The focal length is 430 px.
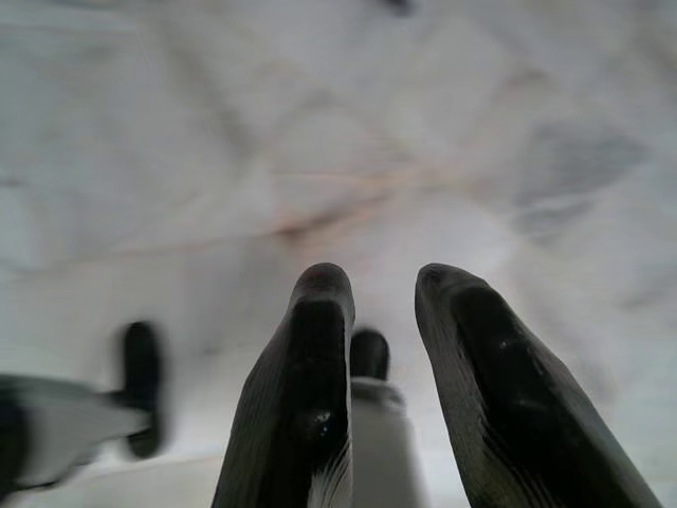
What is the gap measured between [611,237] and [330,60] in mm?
603

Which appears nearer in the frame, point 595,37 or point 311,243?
point 311,243

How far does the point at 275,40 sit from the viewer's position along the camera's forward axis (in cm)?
80.8

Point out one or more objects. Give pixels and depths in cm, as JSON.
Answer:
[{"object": "tiled floor", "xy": [423, 127], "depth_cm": 78.3}]

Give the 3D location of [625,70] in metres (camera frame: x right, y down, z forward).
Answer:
(0.547, -0.343, 0.811)

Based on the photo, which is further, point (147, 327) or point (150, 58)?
point (150, 58)

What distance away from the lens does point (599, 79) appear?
0.807 metres

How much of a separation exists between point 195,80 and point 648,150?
852mm

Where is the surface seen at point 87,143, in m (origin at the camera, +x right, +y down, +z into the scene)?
(-0.463, -0.198, 0.789)

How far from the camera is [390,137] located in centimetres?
77.7

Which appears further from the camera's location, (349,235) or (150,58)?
(150,58)

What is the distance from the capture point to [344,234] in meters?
0.725

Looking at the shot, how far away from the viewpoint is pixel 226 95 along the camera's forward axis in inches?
31.21

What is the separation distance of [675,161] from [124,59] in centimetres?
104.4

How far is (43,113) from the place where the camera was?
31.47 inches

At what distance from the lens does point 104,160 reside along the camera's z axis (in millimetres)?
784

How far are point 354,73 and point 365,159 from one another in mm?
172

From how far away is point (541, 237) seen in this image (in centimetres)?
74.5
